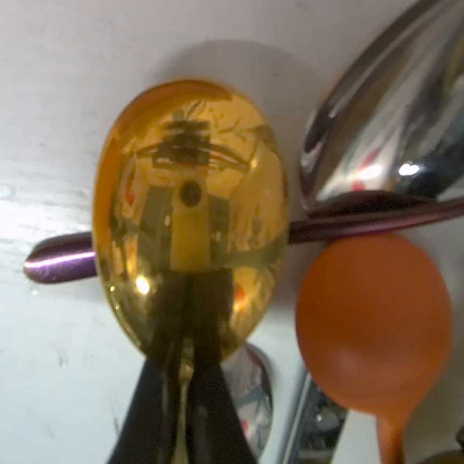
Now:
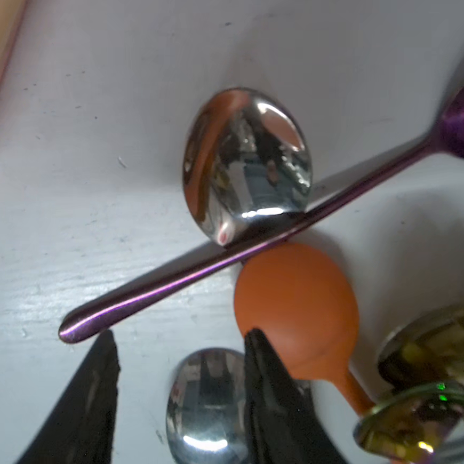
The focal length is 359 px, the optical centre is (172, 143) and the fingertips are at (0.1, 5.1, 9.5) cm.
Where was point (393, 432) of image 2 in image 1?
out of view
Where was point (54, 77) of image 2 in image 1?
out of view
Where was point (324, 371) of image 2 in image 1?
[389, 410]
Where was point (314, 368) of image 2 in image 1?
[381, 404]
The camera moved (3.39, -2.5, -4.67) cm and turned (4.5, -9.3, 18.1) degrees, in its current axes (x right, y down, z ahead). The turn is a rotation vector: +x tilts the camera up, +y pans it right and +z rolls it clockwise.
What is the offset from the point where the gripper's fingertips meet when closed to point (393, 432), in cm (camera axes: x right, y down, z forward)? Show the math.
Match in image 1: out of view, so can't triangulate
Depth by eye ≈ 12.2 cm
Right of the camera ≈ 7.5 cm
Down from the camera ≈ 9.2 cm
From the fingertips = (right, down, depth) - fingertips = (7.5, 9.2, 12.2) - (0.1, 5.1, 9.5) = (7.4, 4.1, 2.7) cm
If I closed now, would that point be between the fingertips? no
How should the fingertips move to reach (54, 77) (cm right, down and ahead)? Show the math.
Match in image 1: out of view, so can't triangulate
Depth by eye ≈ 12.3 cm
Right of the camera ≈ -4.1 cm
Down from the camera ≈ -2.1 cm
From the fingertips = (right, down, depth) - fingertips = (-4.1, -2.1, 12.3) - (0.1, 5.1, 9.5) = (-4.2, -7.2, 2.8) cm
If I closed now, would that point be between the fingertips? no
